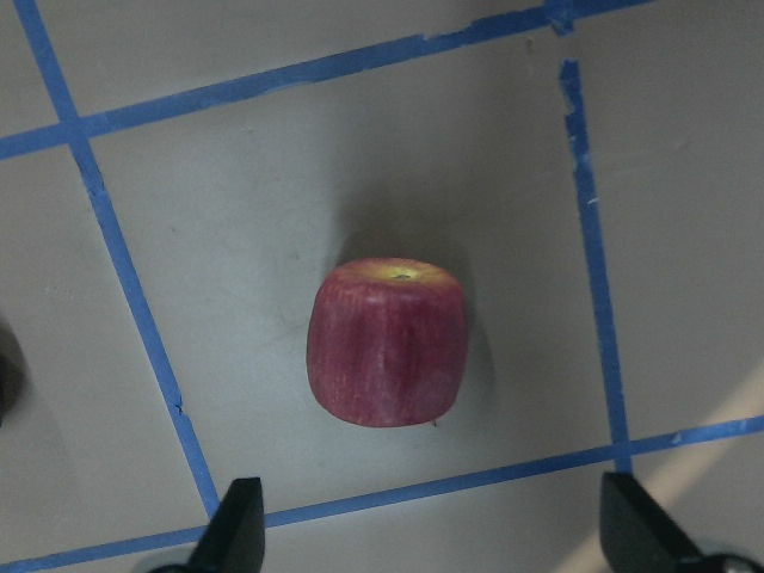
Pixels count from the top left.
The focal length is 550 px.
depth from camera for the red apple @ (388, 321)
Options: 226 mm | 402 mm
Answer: 226 mm
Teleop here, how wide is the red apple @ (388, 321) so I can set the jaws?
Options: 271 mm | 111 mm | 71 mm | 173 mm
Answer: 71 mm
